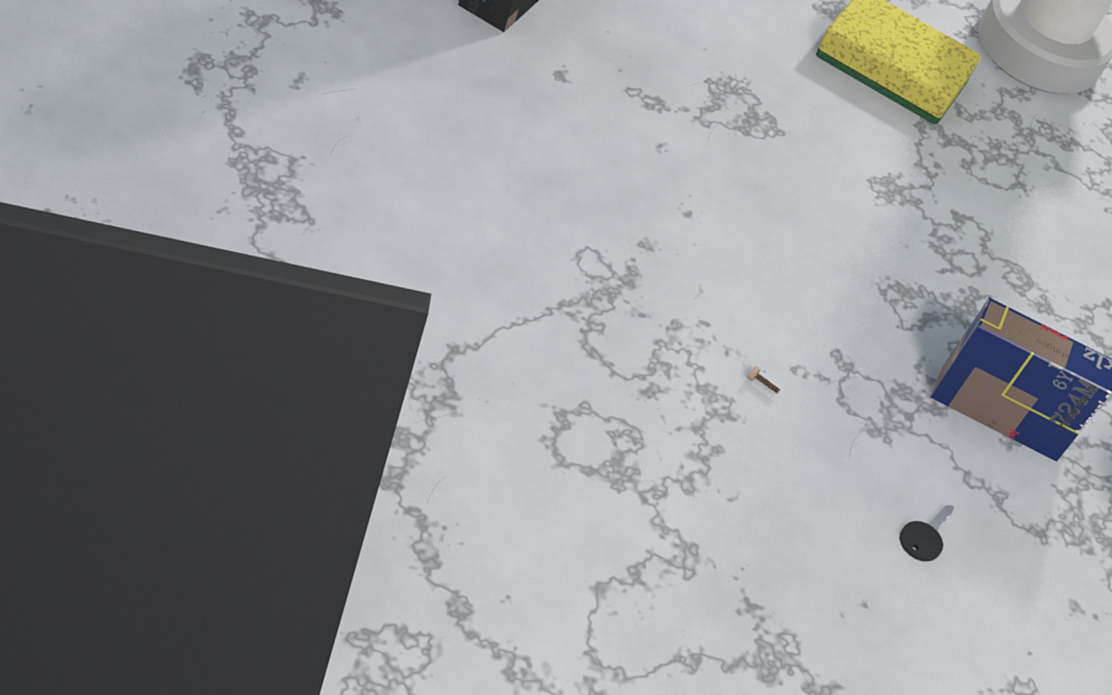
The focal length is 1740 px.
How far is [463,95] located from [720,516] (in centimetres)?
35.6

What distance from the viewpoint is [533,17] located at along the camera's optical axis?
4.098 ft

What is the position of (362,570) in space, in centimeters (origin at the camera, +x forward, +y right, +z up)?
(93.1, -10.3, -11.9)

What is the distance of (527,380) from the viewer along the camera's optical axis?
104.0 cm

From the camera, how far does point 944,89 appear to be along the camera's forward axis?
1.265 m

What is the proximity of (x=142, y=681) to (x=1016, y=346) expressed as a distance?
0.583 meters

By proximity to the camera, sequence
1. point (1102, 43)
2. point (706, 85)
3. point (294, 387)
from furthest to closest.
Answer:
1. point (1102, 43)
2. point (706, 85)
3. point (294, 387)

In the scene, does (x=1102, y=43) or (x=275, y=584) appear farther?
(x=1102, y=43)

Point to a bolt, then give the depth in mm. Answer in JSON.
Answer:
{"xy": [761, 379], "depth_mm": 1077}

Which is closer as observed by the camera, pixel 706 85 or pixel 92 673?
pixel 92 673

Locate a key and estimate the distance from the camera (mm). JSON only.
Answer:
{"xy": [924, 537], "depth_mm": 1033}

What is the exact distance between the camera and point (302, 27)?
118.5 centimetres

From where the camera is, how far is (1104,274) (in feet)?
4.013

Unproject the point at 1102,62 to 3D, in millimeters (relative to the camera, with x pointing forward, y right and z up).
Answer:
(1326, 416, 217)

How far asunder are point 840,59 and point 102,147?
0.542 meters

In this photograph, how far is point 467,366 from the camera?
1035 millimetres

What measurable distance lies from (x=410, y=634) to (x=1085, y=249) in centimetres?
59.6

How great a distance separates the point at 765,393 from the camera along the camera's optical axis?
1078 mm

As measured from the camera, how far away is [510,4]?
1.211m
